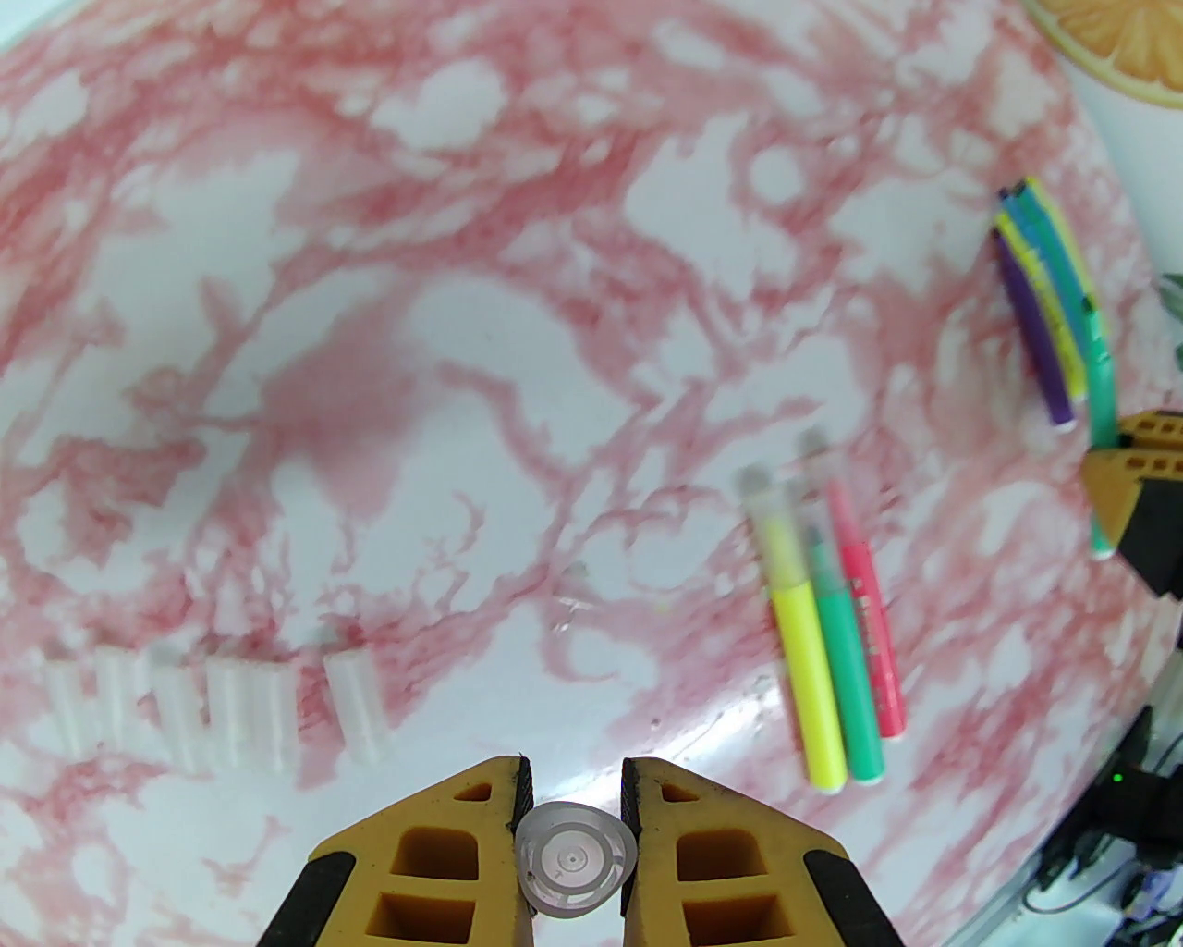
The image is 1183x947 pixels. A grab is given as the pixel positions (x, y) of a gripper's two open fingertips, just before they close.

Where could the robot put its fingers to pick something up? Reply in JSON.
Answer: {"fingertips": [[762, 681], [891, 609]]}

